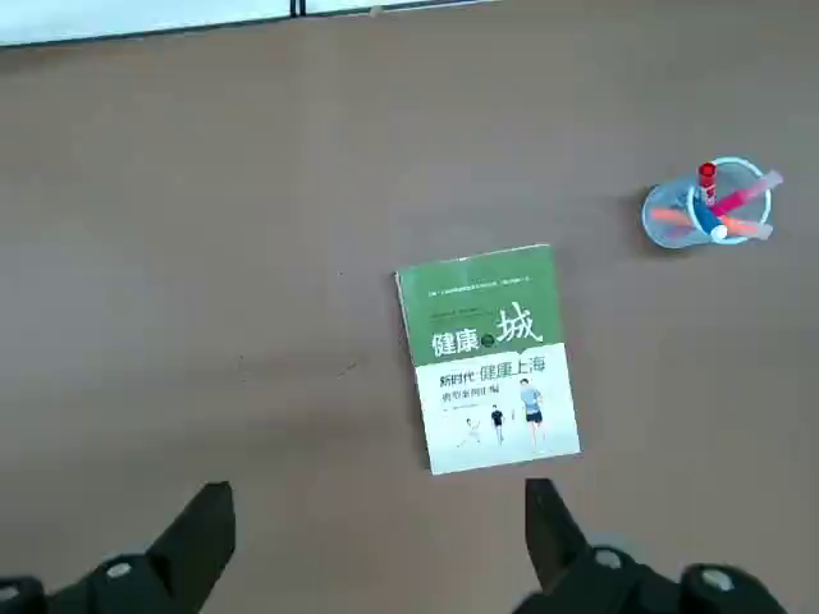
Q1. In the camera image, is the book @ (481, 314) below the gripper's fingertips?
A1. No.

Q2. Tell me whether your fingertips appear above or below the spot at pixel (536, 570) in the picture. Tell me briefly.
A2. In the picture, the fingertips are above the spot at pixel (536, 570).

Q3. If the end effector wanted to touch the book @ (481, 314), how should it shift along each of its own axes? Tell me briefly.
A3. Looks like 8.6 cm right, 0.2 cm up and 40.6 cm forward.

